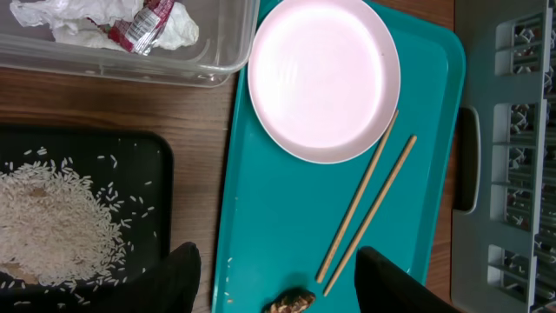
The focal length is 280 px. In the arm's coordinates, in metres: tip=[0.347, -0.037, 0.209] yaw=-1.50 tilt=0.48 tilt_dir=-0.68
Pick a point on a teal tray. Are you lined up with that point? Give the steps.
Teal tray: pixel (288, 195)
Spot straight below the gripper: (209, 167)
Offset right in the picture ≈ 0.090 m
Offset up in the picture ≈ -0.035 m
Picture right, in the arm's axes = (cos(yaw), sin(yaw)) = (cos(-1.50), sin(-1.50)) = (0.071, -0.997)
Picture up, in the arm's axes = (-sin(yaw), cos(yaw)) = (0.997, 0.071)
Move = offset right × picture right + offset up × picture up = 0.090 × (0.071, -0.997) + (-0.035) × (0.997, 0.071) = (-0.029, -0.092) m
Goal = tip + move = (0.347, -0.037) + (-0.029, -0.092) = (0.318, -0.129) m
Distance to move = √((-0.029)² + (-0.092)²) = 0.096 m
Lined up (within 0.02 m)? 0.096 ≥ 0.02, so no
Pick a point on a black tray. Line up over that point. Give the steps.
Black tray: pixel (142, 151)
Spot straight below the gripper: (209, 167)
Offset right in the picture ≈ -0.064 m
Offset up in the picture ≈ 0.019 m
Picture right, in the arm's axes = (cos(yaw), sin(yaw)) = (cos(-1.50), sin(-1.50)) = (0.071, -0.997)
Picture up, in the arm's axes = (-sin(yaw), cos(yaw)) = (0.997, 0.071)
Move = offset right × picture right + offset up × picture up = -0.064 × (0.071, -0.997) + 0.019 × (0.997, 0.071) = (0.014, 0.065) m
Goal = tip + move = (0.347, -0.037) + (0.014, 0.065) = (0.361, 0.028) m
Distance to move = √(0.014² + 0.065²) = 0.066 m
Lined up already (within 0.02 m)? 0.066 ≥ 0.02, so no
